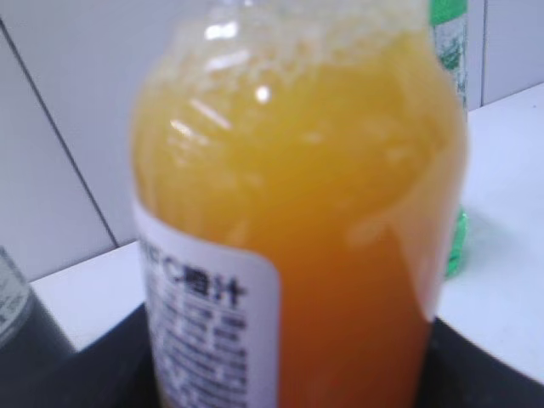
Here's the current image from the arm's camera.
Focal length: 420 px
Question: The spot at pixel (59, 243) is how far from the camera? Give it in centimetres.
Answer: Roughly 35.8cm.

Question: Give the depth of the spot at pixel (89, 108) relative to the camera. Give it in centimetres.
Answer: About 32.1cm from the camera.

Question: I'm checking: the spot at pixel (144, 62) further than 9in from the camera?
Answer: Yes

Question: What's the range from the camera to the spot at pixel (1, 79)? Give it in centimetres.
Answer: It's 29.3cm away.

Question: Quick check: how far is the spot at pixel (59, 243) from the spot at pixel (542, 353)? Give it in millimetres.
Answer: 349mm or so.

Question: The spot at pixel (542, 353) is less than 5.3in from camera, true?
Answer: No

